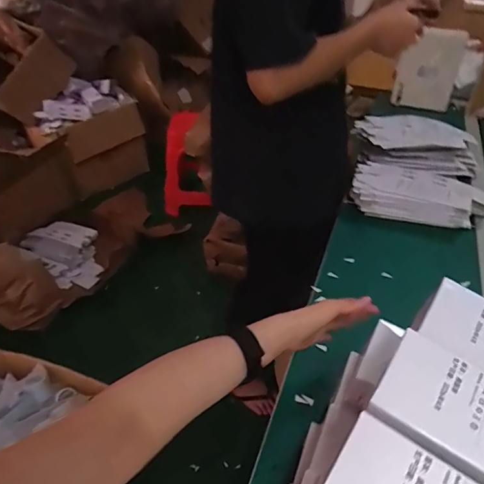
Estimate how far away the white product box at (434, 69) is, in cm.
140.2
